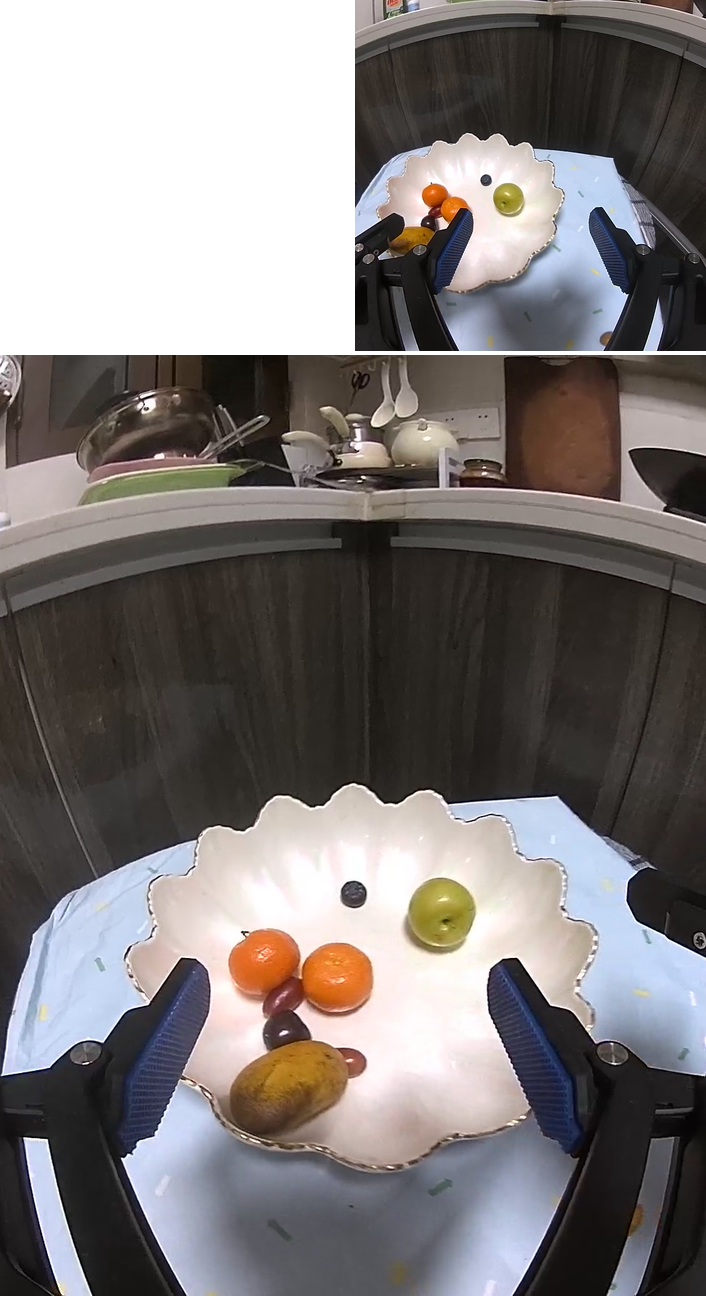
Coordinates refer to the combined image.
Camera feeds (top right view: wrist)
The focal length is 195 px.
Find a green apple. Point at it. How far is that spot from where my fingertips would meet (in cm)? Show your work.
Where the fingertips would meet: pixel (531, 211), depth ≈ 12.9 cm
Green apple: pixel (509, 198), depth ≈ 28.0 cm
Ahead = object depth - fingertip depth = 28.0 - 12.9 = 15.1 cm
Right of the fingertips ≈ -3.2 cm
Down from the fingertips ≈ 2.3 cm
Straight-line distance = √(ahead² + right² + down²) = √(15.1² + (-3.2)² + 2.3²) = 15.6 cm
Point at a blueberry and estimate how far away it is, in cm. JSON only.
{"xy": [485, 179], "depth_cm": 34.7}
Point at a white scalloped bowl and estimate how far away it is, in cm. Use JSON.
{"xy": [540, 209], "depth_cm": 28.8}
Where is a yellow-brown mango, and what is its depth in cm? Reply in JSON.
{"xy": [411, 239], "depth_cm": 20.2}
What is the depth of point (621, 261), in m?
0.069
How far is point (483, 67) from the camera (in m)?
0.461
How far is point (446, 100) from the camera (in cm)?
46.2
